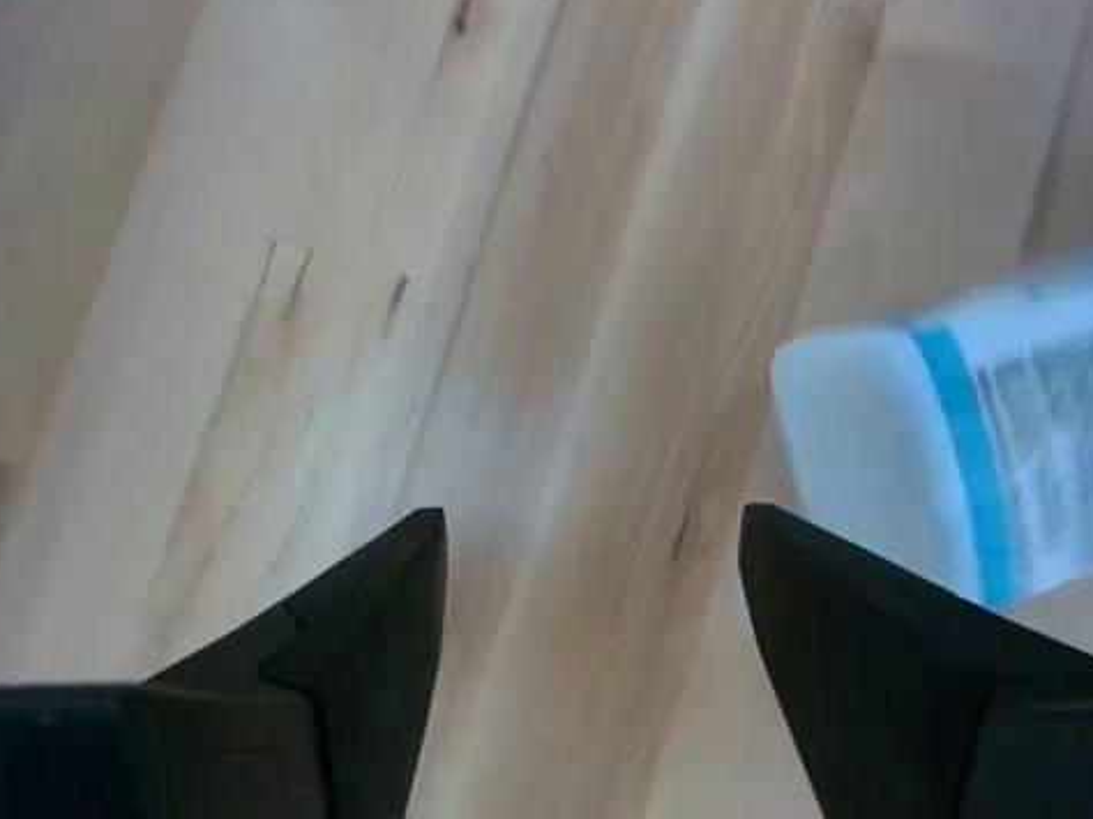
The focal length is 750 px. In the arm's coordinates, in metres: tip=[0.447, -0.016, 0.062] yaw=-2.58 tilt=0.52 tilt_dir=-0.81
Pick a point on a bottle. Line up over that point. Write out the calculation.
Bottle: pixel (1015, 430)
Where the gripper would land: (600, 538)
Gap right in the picture ≈ 0.065 m
Gap up in the picture ≈ 0.017 m
Picture right, in the arm's axes = (cos(yaw), sin(yaw)) = (cos(-2.58), sin(-2.58)) = (-0.846, -0.533)
Picture up, in the arm's axes = (-sin(yaw), cos(yaw)) = (0.533, -0.846)
Move = gap right × picture right + gap up × picture up = 0.065 × (-0.846, -0.533) + 0.017 × (0.533, -0.846) = (-0.046, -0.049) m
Goal = tip + move = (0.447, -0.016) + (-0.046, -0.049) = (0.401, -0.065) m
Length of the move = √((-0.046)² + (-0.049)²) = 0.067 m
Already lined up (within 0.02 m)? 0.067 ≥ 0.02, so no
